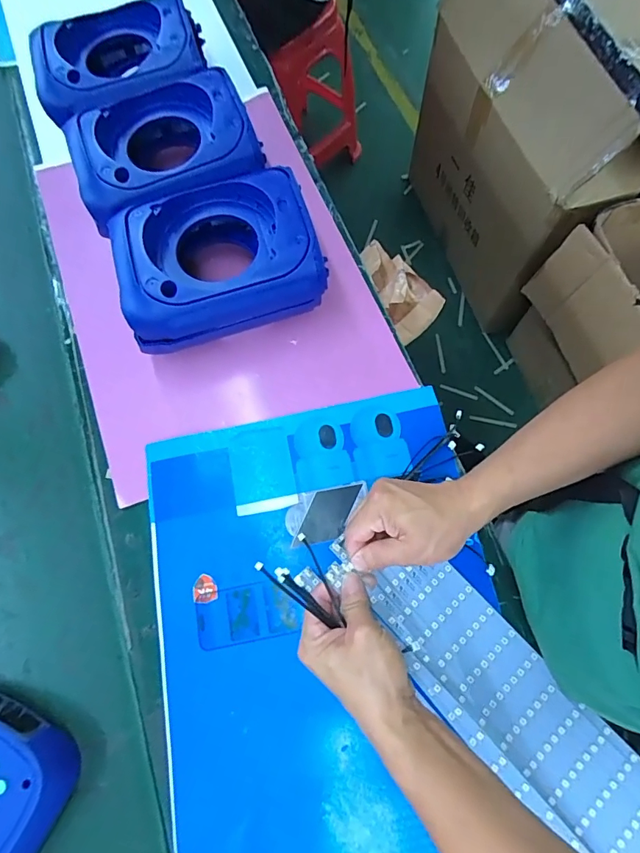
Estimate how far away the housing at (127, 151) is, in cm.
57.6
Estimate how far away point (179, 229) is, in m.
0.482
